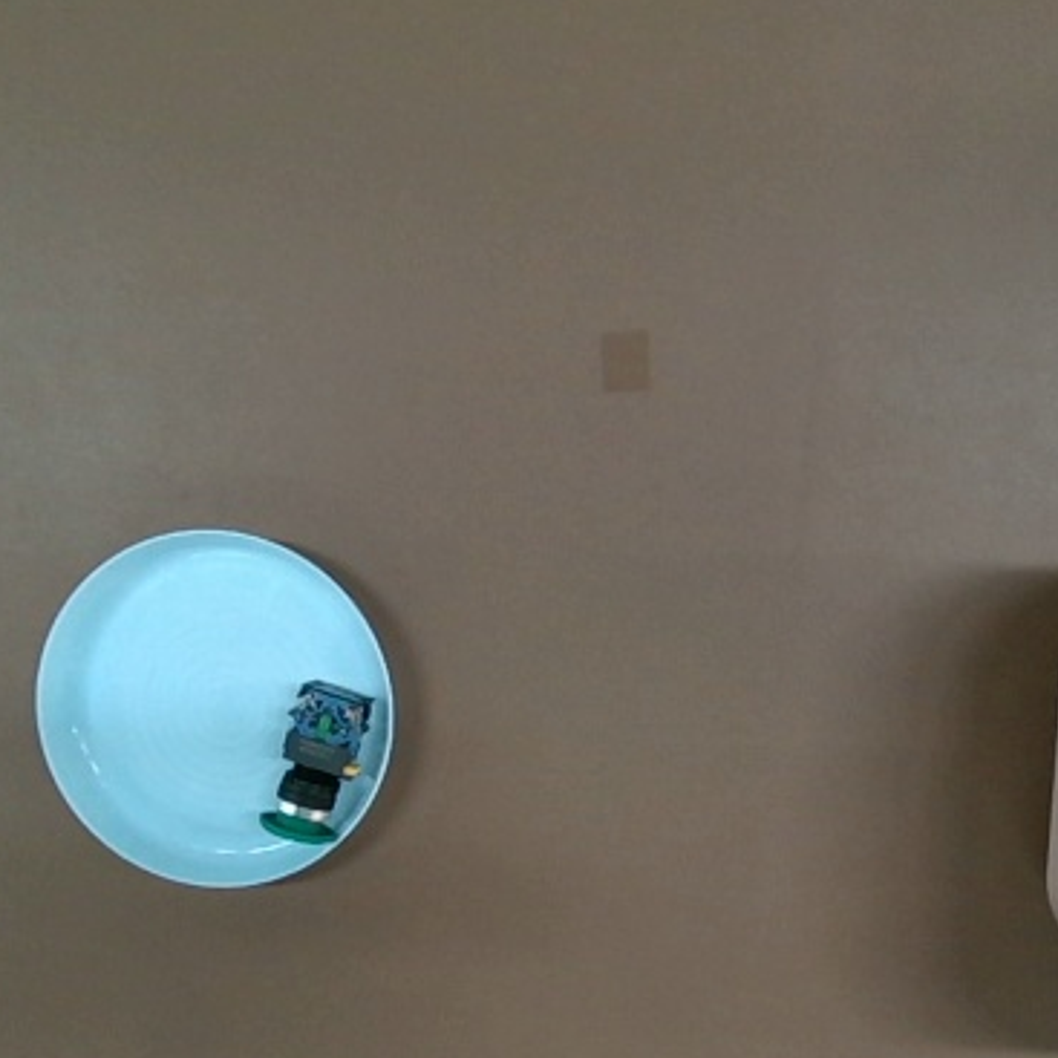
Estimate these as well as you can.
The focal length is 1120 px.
the light-blue plate located at 177,661 camera distance: 58.5 centimeters
the light-blue plate located at 177,661 width, estimated: 18.4 centimeters
